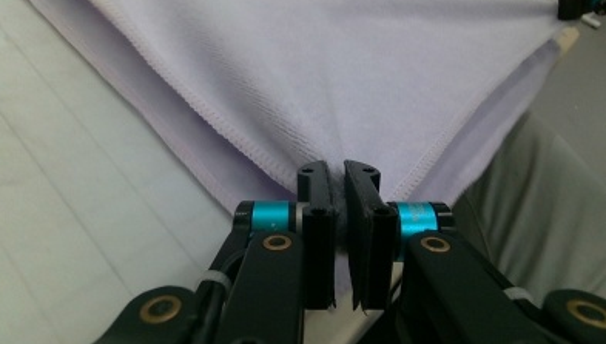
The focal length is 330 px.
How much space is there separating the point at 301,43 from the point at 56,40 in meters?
0.12

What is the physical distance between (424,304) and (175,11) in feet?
0.54

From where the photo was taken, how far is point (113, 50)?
0.16 meters

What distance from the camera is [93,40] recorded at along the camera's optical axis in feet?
0.53

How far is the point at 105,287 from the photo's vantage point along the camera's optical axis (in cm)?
10.1

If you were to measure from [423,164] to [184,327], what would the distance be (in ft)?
0.41

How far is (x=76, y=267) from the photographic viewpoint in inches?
4.02

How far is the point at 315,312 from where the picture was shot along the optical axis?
0.309 ft

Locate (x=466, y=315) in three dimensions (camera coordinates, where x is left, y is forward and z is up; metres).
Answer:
(-0.025, 0.052, -0.022)

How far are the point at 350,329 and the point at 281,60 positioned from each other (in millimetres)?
123

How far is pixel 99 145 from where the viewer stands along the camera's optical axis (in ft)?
0.42

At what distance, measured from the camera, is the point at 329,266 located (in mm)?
79

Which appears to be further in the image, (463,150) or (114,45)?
(463,150)

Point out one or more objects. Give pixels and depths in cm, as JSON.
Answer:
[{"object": "cloth", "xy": [323, 74], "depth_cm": 17.0}]

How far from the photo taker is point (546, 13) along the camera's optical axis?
287mm

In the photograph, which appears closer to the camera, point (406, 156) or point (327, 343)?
point (327, 343)

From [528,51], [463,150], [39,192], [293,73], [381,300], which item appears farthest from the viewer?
[528,51]

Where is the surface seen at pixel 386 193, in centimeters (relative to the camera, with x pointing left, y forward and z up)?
(-3.2, 12.8, -0.8)
